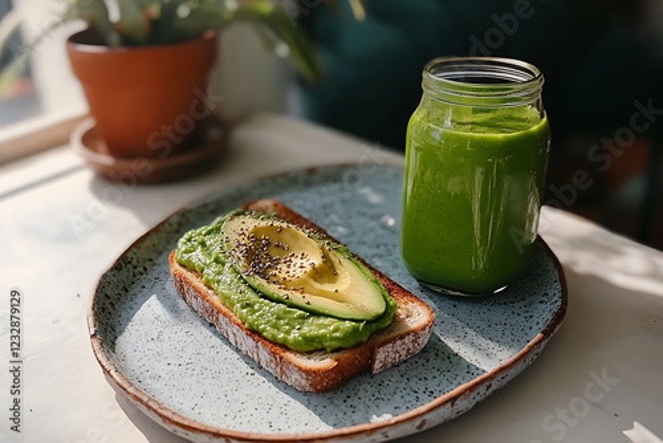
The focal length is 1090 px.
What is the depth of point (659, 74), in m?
0.88
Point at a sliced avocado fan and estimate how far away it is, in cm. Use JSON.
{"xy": [301, 268], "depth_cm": 56.2}
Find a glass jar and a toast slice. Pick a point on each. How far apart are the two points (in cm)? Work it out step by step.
Glass jar: at (475, 174), depth ≈ 56.4 cm
Toast slice: at (313, 362), depth ≈ 52.2 cm
Gap across the image ≈ 12.4 cm
Depth gap = 56.4 − 52.2 = 4.2 cm
Total distance = √(gap across the image² + depth gap²) = √(12.4² + 4.2²) = 13.1 cm
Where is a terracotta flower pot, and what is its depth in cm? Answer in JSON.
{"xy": [145, 92], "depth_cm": 75.2}
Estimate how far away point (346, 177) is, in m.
0.73
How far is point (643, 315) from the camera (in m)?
0.60
